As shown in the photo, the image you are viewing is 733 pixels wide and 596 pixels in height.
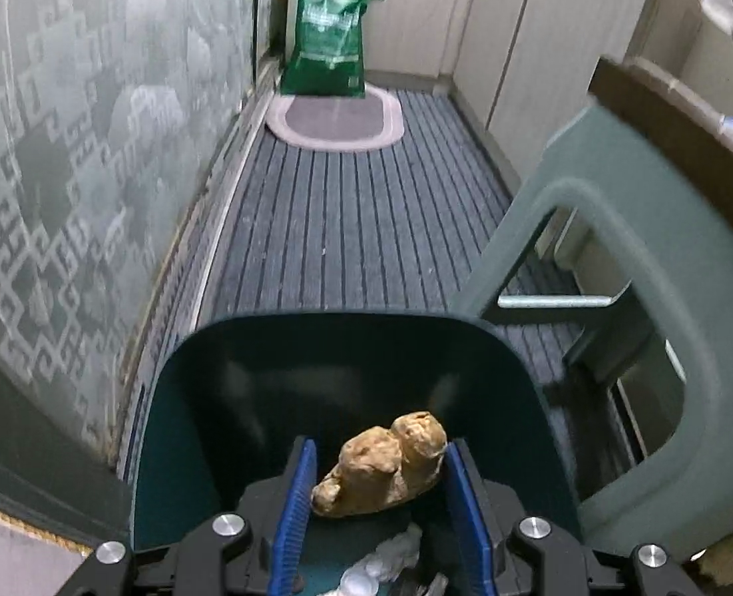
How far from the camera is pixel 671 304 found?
0.501 feet

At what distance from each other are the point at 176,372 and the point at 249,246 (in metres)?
0.504

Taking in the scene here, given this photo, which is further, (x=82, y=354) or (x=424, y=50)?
(x=424, y=50)

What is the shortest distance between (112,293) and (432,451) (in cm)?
33.1

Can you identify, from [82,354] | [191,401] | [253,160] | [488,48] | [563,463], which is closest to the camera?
[563,463]

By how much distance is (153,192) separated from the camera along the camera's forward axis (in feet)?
1.318

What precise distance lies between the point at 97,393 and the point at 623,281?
0.733 meters

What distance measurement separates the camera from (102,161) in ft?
0.915

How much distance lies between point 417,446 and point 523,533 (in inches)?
1.80

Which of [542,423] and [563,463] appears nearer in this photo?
[563,463]

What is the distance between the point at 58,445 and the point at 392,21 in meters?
1.412

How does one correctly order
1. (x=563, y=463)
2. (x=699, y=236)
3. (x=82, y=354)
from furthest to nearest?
(x=82, y=354) > (x=563, y=463) > (x=699, y=236)

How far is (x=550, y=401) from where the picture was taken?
55.2 centimetres

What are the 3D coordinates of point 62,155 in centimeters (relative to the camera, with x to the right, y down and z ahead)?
(-21.4, -10.8, 21.7)

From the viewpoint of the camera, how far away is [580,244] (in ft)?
2.310

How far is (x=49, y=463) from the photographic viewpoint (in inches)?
7.45

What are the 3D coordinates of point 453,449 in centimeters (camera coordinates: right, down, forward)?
(2.5, 4.3, 11.0)

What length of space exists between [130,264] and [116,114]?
148 millimetres

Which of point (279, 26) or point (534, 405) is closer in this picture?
point (534, 405)

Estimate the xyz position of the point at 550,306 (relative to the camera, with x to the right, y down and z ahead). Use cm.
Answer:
(21.7, 0.6, 45.0)

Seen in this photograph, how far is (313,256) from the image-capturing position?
0.693 m

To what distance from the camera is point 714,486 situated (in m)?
0.114

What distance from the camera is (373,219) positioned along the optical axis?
0.783 metres
